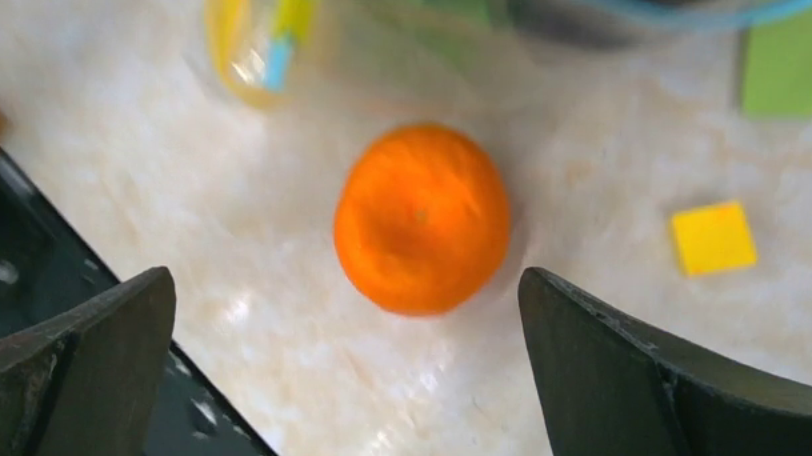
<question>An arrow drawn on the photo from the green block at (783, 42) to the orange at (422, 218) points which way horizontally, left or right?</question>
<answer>Left</answer>
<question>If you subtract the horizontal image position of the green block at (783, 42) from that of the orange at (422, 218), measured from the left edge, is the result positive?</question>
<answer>No</answer>
